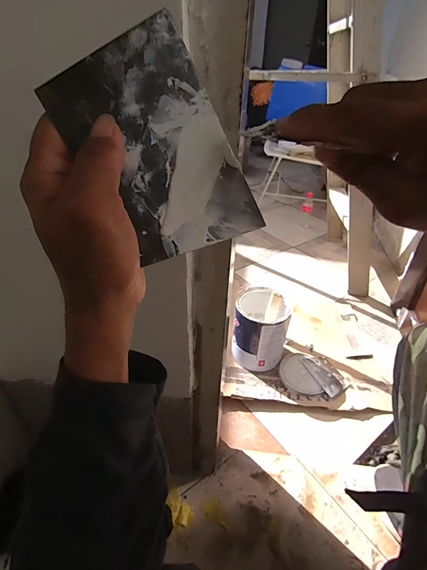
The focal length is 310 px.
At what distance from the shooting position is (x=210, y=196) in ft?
0.706

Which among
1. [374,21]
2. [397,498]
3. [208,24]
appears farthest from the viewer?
[374,21]

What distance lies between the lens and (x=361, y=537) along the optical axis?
626 mm

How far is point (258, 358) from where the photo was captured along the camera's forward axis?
38.52 inches

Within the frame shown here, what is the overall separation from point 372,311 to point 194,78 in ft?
4.325

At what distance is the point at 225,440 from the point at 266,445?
0.109 metres

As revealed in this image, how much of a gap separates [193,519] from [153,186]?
27.14 inches

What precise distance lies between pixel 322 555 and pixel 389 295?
45.02 inches

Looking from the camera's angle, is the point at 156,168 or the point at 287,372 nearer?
the point at 156,168

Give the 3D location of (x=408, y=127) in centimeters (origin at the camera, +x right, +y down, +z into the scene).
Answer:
(9.4, -7.6, 15.2)

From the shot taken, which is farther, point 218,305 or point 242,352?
point 242,352

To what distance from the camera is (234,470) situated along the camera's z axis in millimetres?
713

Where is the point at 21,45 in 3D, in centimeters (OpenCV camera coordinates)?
(-25.4, -31.6, 41.7)

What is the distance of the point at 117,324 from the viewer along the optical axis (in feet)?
0.607

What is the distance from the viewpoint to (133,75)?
19.3 cm

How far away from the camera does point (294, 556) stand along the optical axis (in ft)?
1.966

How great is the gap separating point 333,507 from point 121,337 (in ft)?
2.355

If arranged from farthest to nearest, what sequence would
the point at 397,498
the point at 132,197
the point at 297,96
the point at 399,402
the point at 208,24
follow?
the point at 297,96
the point at 399,402
the point at 397,498
the point at 208,24
the point at 132,197

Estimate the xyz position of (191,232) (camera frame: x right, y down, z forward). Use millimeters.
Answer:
(-15, -35, 212)

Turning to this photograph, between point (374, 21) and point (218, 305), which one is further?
point (374, 21)

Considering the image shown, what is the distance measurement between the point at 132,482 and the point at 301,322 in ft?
3.336

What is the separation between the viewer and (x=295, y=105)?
224.2cm

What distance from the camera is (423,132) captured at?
150mm
